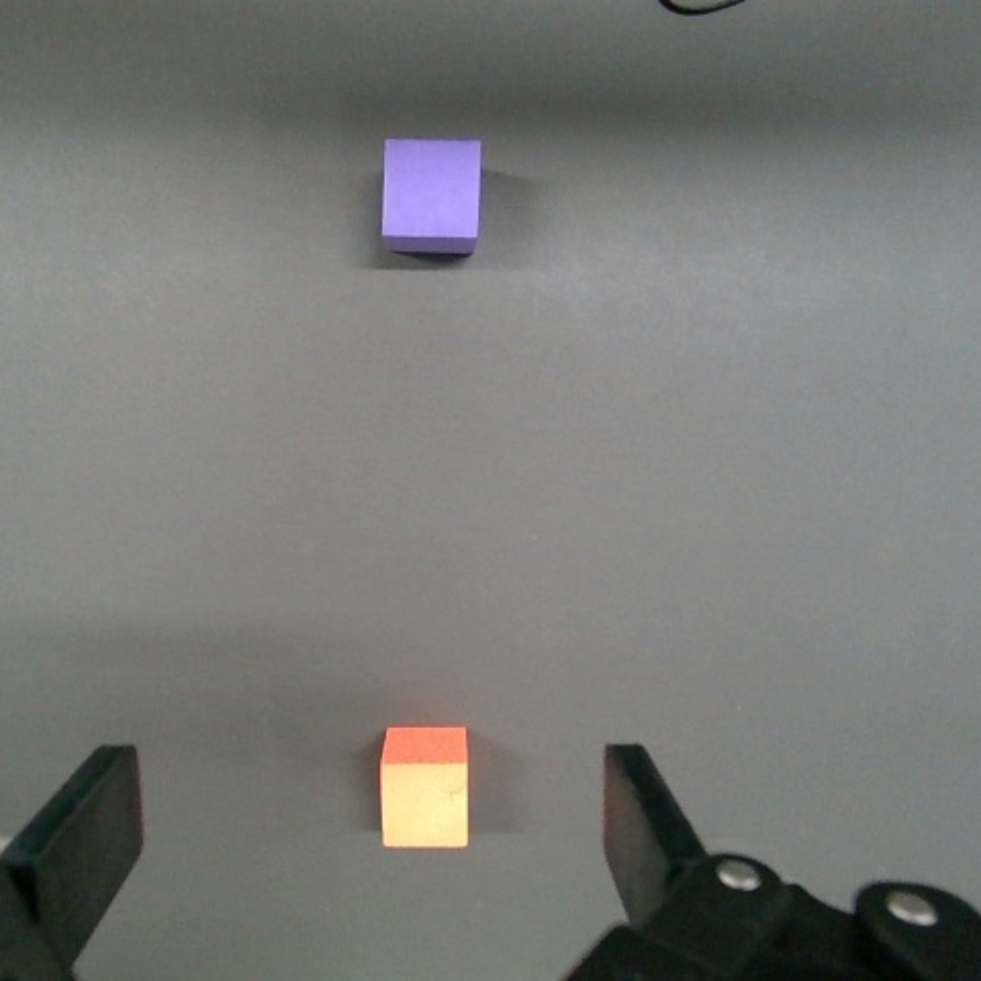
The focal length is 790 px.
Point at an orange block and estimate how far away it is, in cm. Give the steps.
Location: (426, 783)
Edges: (424, 726), (424, 849)
Span in the image = 849 - 726 = 123 px
True span ~ 8.5 cm
Distance from the camera = focal length * true span / span in the image = 790 * 8.5 / 123 = 54.6 cm
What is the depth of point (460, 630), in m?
0.60
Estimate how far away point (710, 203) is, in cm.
55.0
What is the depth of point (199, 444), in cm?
58.8
